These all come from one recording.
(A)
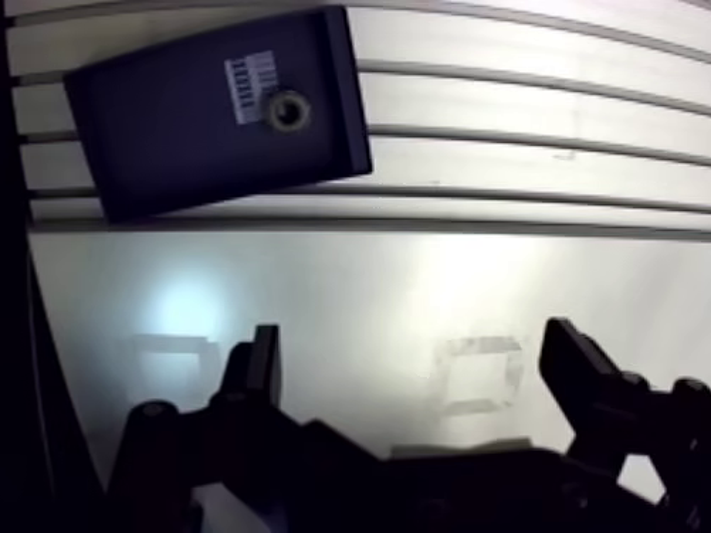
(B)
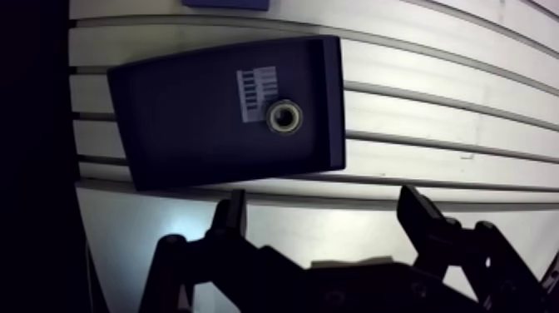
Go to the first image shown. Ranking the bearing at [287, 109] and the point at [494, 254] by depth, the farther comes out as the point at [494, 254].
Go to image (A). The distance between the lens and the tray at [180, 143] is 39.6 cm.
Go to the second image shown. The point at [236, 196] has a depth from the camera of 15.7 cm.
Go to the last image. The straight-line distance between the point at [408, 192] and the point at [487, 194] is 30.4 cm.
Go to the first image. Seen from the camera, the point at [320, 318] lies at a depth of 47.9 cm.
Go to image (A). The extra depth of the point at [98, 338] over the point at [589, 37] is 7.7 cm.
